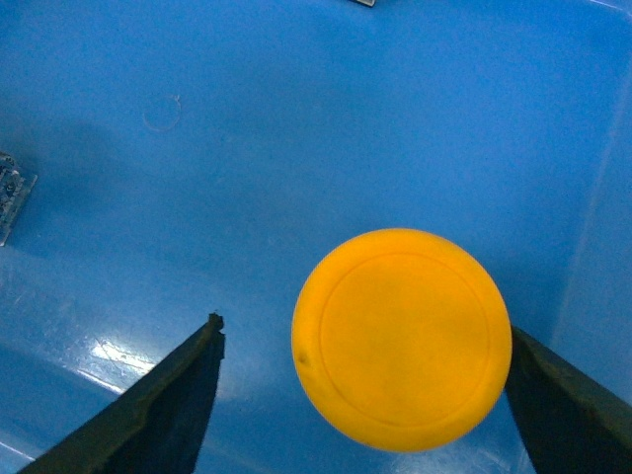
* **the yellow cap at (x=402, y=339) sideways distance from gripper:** 0.5 centimetres to the right.
